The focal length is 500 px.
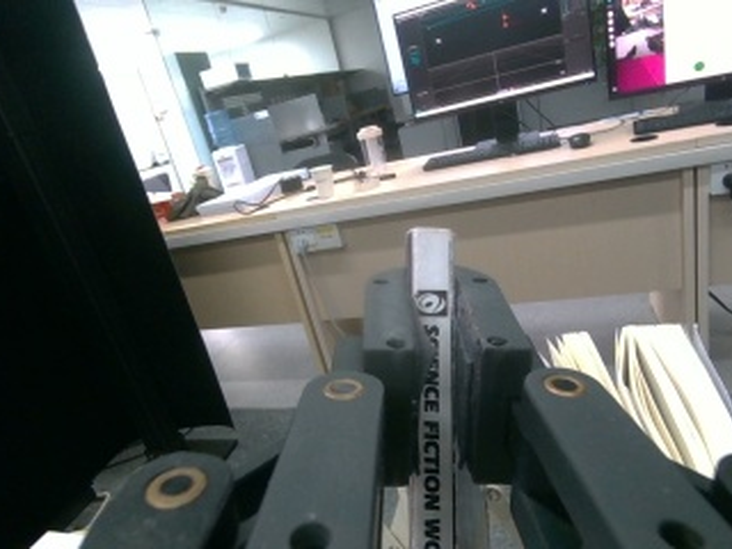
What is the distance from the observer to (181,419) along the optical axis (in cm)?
163.5

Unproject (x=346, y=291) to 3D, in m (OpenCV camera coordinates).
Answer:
(-0.063, 0.057, 1.660)

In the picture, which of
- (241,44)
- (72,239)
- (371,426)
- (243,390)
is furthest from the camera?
(241,44)

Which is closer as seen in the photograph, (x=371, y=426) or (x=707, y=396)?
(x=371, y=426)

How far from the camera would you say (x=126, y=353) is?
1510 mm

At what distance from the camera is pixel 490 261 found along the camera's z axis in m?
1.455

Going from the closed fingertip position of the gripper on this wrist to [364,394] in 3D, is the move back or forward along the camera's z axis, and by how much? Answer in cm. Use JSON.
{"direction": "back", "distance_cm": 4.3}

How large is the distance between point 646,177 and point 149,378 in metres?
1.541

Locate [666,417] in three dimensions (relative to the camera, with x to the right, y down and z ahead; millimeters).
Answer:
(93, 44, 149)

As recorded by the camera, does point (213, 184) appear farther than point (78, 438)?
Yes

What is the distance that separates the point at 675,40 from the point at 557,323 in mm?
1041

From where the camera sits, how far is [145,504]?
5.2 cm

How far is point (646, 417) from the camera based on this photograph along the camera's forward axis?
149 millimetres

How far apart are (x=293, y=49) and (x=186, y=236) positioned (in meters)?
3.285

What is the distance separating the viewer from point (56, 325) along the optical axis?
56.92 inches

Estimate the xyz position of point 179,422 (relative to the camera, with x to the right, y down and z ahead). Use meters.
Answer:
(-0.607, 0.483, 1.640)

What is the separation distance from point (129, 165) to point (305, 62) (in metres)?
3.548

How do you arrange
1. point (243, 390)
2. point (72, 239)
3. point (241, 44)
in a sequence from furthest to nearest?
point (241, 44), point (243, 390), point (72, 239)

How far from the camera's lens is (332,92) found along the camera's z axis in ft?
14.673

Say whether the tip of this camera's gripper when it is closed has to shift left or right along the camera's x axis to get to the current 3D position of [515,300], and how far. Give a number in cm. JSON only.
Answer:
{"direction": "right", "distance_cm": 43.9}

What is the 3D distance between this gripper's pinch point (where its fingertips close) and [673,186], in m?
1.374

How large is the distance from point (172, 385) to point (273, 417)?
0.422m

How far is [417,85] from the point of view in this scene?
1.702 meters

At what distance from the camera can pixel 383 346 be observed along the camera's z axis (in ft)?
0.253

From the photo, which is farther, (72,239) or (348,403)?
(72,239)

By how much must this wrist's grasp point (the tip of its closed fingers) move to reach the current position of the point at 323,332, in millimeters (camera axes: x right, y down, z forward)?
(-159, 199, 1647)

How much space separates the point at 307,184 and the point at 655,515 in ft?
6.157
